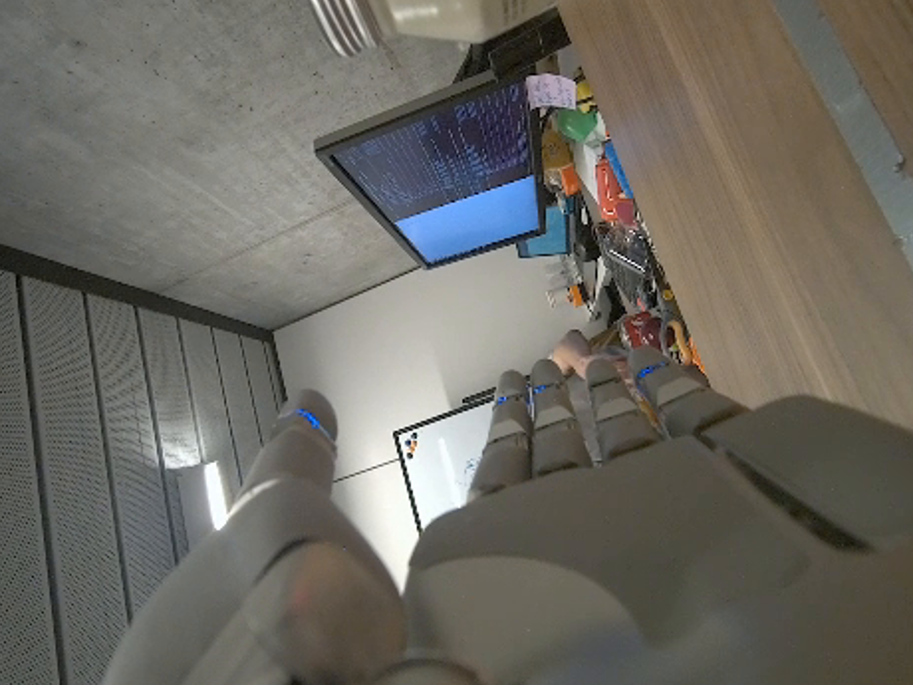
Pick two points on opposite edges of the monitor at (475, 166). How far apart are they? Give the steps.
Physical span ≈ 36.9 cm
Edges: (366, 207), (539, 143)
Span in pixels = sqrt((539 - 366)^2 + (207 - 143)^2) = 184 px
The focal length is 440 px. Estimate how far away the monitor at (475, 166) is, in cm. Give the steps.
Depth = focal length * physical span / span in pixels = 440 * 36.9 / 184 = 88.2 cm
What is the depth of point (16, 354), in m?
1.313
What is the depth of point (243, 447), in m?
2.083
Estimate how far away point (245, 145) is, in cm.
131.1
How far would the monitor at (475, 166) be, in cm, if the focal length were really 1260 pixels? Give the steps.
Depth = focal length * physical span / span in pixels = 1260 * 36.9 / 184 = 252.7 cm
